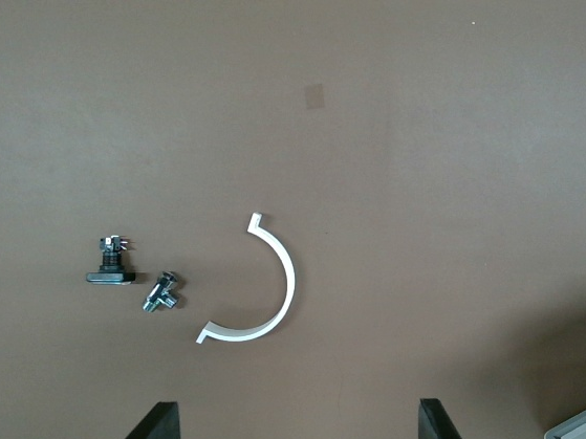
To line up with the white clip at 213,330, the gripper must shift left.
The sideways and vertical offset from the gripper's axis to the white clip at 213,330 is 15 cm left and 7 cm down.
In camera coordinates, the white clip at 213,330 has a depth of 55 cm.
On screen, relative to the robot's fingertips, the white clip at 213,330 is higher.
